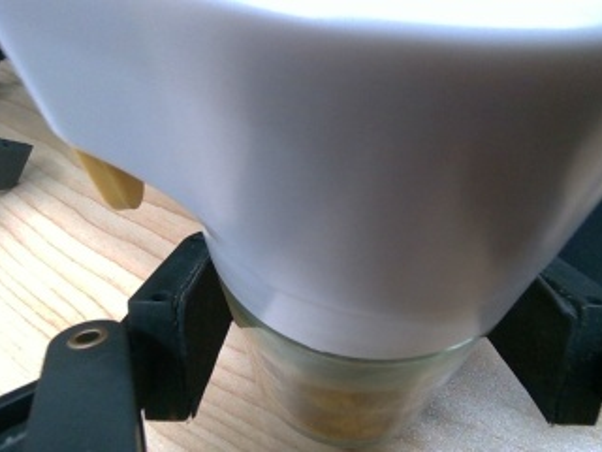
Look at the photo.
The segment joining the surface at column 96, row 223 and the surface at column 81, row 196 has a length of 0.6 inches.
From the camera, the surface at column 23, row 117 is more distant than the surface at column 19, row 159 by 1.2 inches.
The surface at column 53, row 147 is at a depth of 7.0 inches.
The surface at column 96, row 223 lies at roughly 6.0 inches from the camera.
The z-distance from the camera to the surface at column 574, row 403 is 2.7 inches.
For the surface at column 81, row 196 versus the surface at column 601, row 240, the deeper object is the surface at column 81, row 196.
